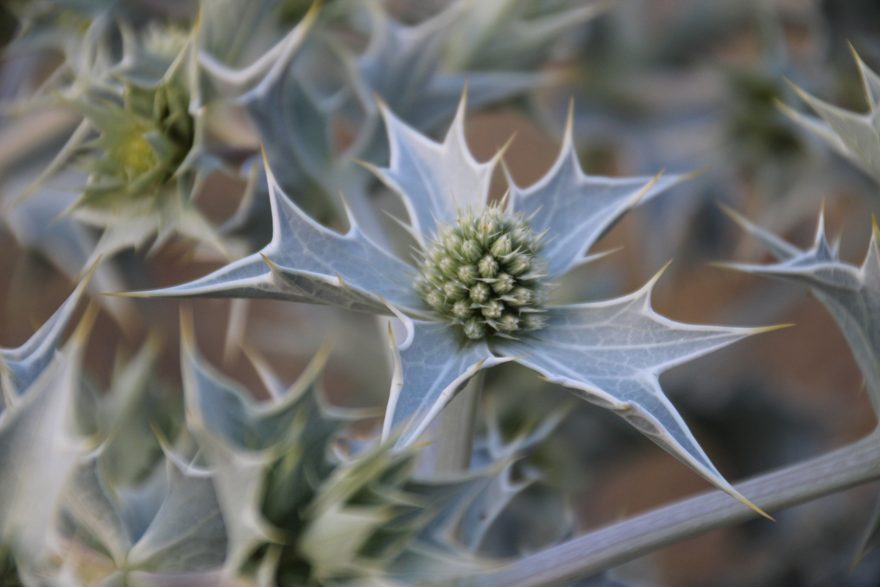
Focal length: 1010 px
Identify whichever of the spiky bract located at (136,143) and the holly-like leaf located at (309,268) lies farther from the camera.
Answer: the spiky bract
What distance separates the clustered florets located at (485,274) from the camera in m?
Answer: approx. 0.156 metres
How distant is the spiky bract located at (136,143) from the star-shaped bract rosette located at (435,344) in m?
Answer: approx. 0.067 metres
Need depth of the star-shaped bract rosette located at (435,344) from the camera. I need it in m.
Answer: approx. 0.149 metres
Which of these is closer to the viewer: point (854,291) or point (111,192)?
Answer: point (854,291)
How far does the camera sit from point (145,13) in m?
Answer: approx. 0.228 metres
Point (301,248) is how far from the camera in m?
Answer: approx. 0.147 metres
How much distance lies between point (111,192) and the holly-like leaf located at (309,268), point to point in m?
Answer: approx. 0.050 metres
